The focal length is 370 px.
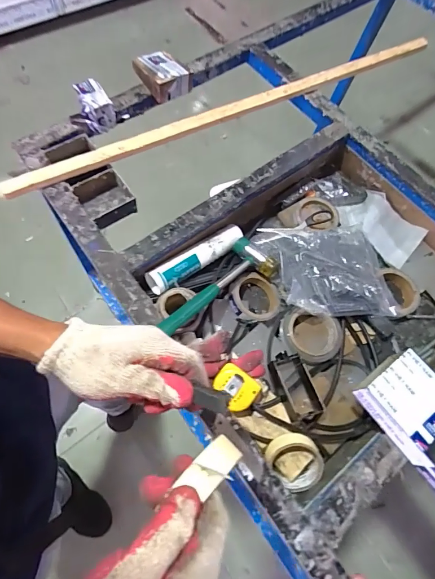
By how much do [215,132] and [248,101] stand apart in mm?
1013

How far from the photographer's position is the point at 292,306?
723 millimetres

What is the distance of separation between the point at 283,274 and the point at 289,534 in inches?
16.42

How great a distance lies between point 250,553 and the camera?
122.0 centimetres

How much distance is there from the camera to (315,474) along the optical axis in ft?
2.07

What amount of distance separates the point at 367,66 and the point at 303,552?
3.281 feet

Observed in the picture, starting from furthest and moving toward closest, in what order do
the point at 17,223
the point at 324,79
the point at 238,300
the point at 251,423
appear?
the point at 17,223, the point at 324,79, the point at 238,300, the point at 251,423

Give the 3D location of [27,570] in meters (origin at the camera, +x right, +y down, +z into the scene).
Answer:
(-0.222, 0.325, 0.438)

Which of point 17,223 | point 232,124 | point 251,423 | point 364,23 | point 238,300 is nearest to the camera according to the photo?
point 251,423

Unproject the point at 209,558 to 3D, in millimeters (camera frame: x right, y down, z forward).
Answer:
(-6, 183, 267)

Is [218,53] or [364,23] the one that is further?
[364,23]

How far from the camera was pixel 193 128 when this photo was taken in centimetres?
75.5

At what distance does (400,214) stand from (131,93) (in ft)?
2.17

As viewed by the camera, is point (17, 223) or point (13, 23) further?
point (13, 23)

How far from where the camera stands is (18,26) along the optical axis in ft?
5.95

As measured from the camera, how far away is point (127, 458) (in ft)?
4.21

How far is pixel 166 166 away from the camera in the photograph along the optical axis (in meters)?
1.78

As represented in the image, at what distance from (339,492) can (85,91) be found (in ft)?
2.72

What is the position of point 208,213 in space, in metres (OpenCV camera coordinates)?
(-0.018, -0.147, 0.691)

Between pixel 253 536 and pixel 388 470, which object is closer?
pixel 388 470

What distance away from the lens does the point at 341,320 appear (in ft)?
2.36

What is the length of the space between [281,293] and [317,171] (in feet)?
1.12

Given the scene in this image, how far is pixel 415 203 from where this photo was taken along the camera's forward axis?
31.17 inches
